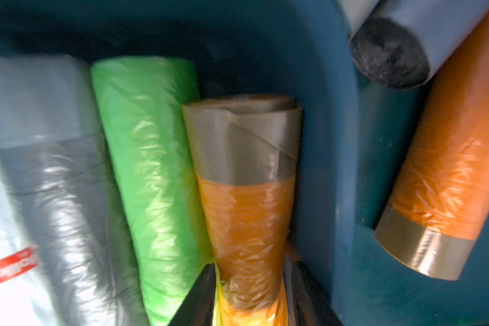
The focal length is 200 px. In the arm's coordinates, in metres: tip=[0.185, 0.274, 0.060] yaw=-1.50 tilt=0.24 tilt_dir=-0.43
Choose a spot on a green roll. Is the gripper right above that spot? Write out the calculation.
Green roll: at (149, 169)
Going straight down, the gripper lands at: (256, 280)
Gap right in the picture ≈ -0.047 m
Gap up in the picture ≈ 0.050 m
Picture right, in the arm's axes = (cos(yaw), sin(yaw)) = (cos(-1.50), sin(-1.50)) = (0.071, -0.997)
Picture up, in the arm's axes = (-sin(yaw), cos(yaw)) = (0.997, 0.071)
Move = gap right × picture right + gap up × picture up = -0.047 × (0.071, -0.997) + 0.050 × (0.997, 0.071) = (0.047, 0.050) m
Target = tip + move = (0.185, 0.274) + (0.047, 0.050) = (0.232, 0.324) m
Length of the move = √(0.047² + 0.050²) = 0.069 m
Lined up (within 0.02 m)? 0.069 ≥ 0.02, so no
